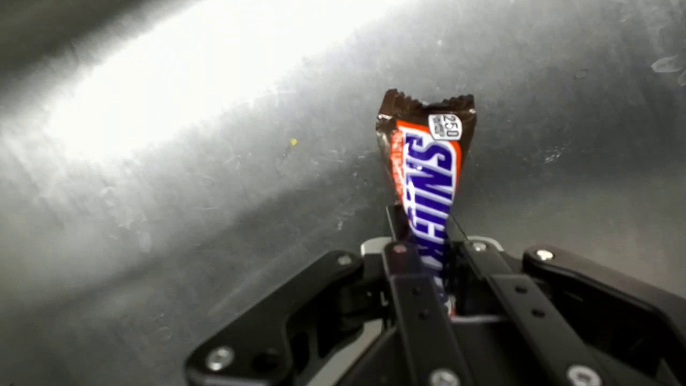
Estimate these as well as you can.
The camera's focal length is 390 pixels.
[INFO] the surface at column 169, row 239 distance from lens (metres): 0.197
[INFO] the surface at column 121, row 257 distance from lens (metres): 0.198
[INFO] the surface at column 410, row 65 distance from lens (metres): 0.184
